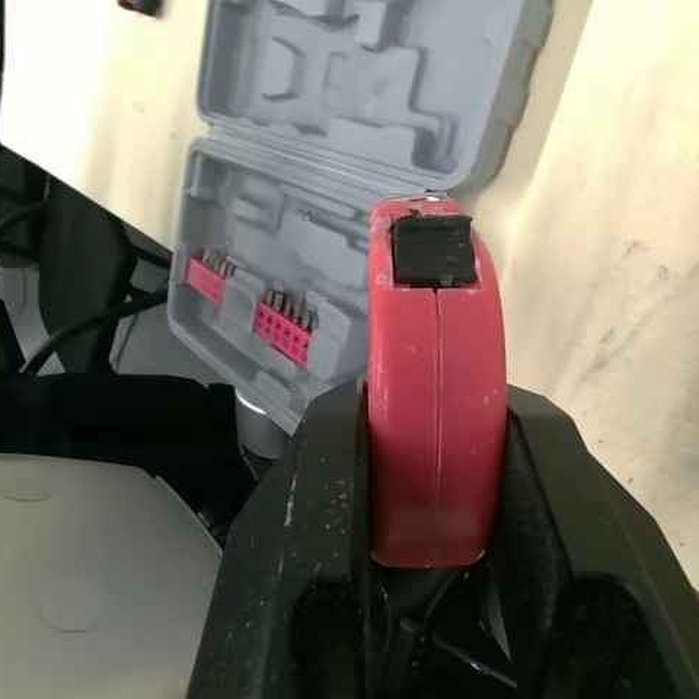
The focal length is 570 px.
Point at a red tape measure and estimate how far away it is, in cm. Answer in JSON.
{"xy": [436, 395], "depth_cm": 7.1}
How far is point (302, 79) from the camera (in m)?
0.264
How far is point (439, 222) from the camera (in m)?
0.085
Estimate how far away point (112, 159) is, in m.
0.453
